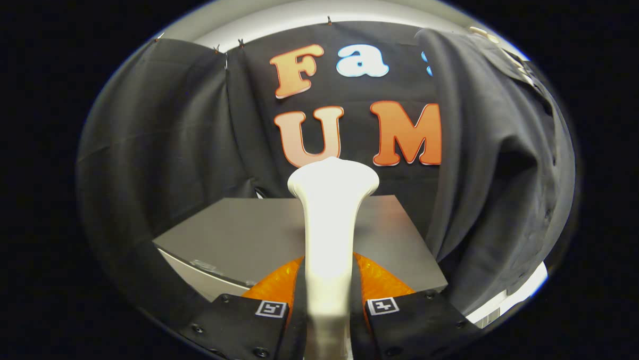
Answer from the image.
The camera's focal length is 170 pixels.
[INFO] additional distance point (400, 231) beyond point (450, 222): 80 mm
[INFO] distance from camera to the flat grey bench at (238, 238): 282 mm
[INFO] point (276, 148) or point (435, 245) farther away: Point (276, 148)
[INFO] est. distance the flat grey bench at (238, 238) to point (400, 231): 287 mm
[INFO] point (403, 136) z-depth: 678 mm
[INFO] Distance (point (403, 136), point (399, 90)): 258 mm
